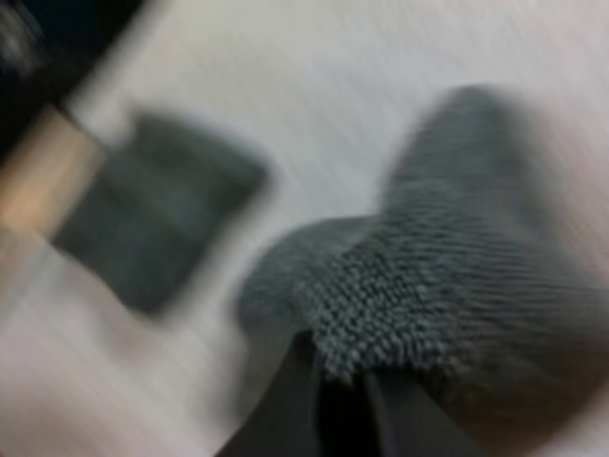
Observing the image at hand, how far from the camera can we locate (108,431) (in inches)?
16.51

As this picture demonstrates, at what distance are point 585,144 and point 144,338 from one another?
1.061ft

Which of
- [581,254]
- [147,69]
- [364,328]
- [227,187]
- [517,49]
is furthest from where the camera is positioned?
[147,69]

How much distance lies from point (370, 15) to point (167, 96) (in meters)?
0.185

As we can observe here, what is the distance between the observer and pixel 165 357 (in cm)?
41.8

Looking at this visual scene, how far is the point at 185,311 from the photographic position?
42.2cm

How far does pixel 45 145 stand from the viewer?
546 millimetres

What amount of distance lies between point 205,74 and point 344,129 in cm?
15.0

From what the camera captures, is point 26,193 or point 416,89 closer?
point 416,89

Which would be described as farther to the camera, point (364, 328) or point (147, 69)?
point (147, 69)

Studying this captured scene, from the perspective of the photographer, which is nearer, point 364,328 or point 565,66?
point 364,328

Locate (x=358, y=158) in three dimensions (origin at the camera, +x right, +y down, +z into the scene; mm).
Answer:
(32, -54, 400)

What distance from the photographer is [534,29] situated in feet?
1.221

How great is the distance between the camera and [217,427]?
15.12 inches

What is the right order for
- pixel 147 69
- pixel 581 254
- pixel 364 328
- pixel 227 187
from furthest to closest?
pixel 147 69
pixel 227 187
pixel 581 254
pixel 364 328

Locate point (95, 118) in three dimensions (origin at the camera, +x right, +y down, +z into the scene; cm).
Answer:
(-19.5, -10.8, 52.8)

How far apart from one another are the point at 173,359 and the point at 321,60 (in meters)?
0.246

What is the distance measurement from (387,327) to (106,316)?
1.305 feet

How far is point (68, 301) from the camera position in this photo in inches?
18.66

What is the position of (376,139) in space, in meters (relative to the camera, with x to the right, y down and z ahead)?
(0.045, -0.067, 0.398)

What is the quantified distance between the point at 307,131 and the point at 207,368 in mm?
183

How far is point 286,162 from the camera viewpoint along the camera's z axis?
1.393 feet

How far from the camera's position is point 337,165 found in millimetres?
405
